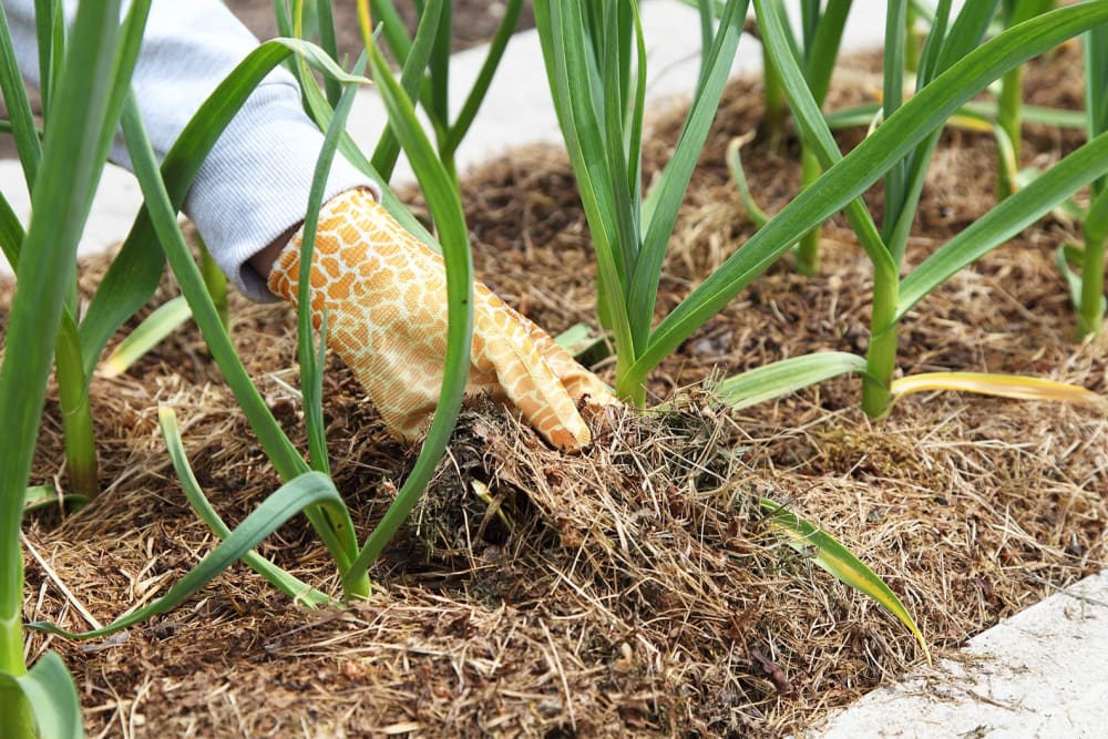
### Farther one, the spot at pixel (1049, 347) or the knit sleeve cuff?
The spot at pixel (1049, 347)

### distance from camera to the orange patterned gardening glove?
Approx. 91.1 cm

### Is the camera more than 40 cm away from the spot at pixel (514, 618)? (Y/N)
Y

